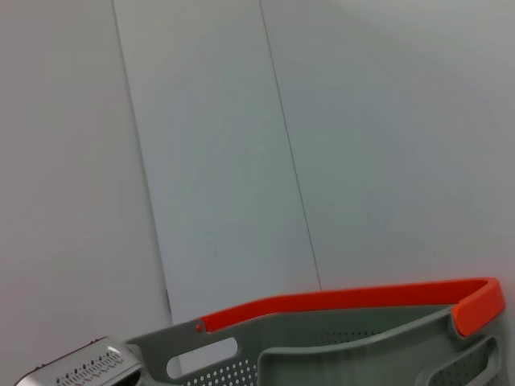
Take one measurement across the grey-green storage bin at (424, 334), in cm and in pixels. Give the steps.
Physical span ≈ 39.8 cm
Opposite edges: (128, 343), (497, 331)
Apparent span = √((497 - 128)² + (343 - 331)²) = 369 px
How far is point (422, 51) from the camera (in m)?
0.528
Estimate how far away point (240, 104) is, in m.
0.760
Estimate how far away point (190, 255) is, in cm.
90.1
